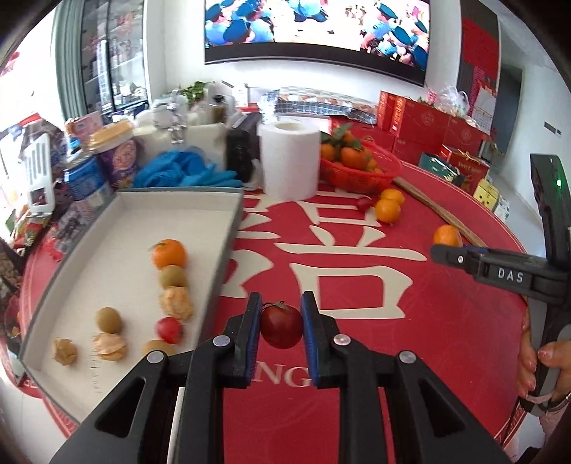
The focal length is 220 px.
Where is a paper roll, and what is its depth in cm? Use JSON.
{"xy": [289, 161], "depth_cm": 26.2}
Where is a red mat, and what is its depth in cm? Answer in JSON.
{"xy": [446, 321], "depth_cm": 17.0}
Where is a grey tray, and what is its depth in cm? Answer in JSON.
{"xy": [228, 246], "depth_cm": 21.4}
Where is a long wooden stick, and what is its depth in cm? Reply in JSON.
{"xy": [439, 211], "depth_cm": 30.0}
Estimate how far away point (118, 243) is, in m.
0.230
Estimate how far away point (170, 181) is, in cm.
28.2
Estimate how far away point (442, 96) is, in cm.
102.3
